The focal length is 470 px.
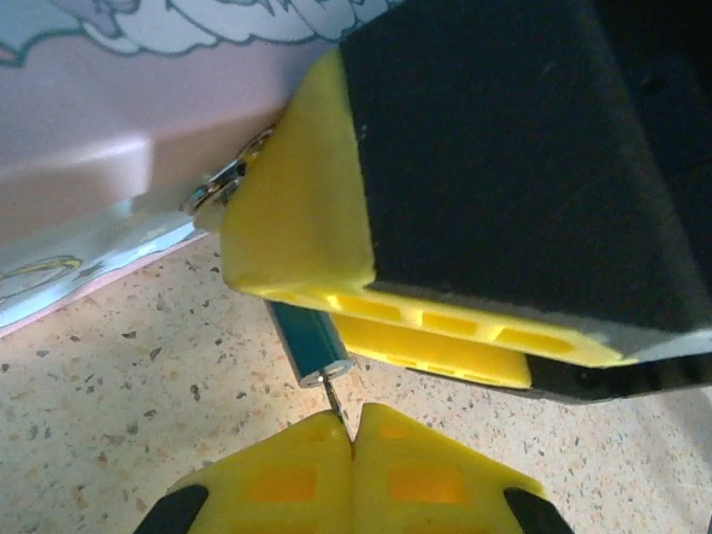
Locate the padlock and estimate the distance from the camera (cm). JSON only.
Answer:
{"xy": [305, 341], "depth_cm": 9.5}

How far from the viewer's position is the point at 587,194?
0.052 m

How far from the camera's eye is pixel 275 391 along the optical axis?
0.448 feet

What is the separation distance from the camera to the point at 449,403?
18.3 cm

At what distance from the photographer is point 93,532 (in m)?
0.097

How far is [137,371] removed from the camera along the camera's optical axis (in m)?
0.114

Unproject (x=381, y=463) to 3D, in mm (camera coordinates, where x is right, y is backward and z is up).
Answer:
(4, -70, -29)

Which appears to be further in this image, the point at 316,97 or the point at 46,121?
the point at 316,97

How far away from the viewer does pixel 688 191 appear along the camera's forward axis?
7.1cm

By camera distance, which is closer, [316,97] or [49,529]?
[316,97]

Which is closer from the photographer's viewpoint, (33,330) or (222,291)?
(33,330)

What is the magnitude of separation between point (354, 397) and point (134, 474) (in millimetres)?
70

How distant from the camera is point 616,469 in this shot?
0.246 metres

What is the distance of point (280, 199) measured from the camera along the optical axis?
0.239 ft

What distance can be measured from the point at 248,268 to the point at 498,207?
4.2 cm

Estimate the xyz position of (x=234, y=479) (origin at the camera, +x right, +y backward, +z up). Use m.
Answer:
(-0.017, -0.066, -0.030)

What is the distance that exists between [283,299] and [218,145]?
26 millimetres

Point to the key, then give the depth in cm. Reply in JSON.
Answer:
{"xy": [337, 409], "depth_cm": 9.0}

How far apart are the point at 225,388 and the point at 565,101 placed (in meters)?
0.108
